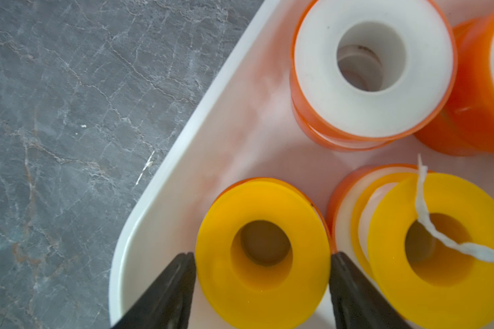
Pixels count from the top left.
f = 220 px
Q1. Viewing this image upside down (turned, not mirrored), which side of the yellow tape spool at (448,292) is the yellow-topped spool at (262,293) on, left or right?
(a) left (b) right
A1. b

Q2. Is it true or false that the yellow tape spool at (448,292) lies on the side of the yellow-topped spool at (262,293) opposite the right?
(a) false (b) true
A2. a

